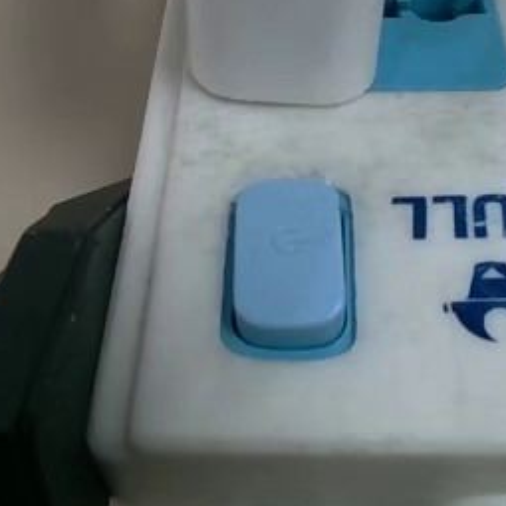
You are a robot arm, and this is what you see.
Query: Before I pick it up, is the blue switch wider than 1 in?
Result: nope
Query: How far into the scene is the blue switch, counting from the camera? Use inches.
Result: ~3 in
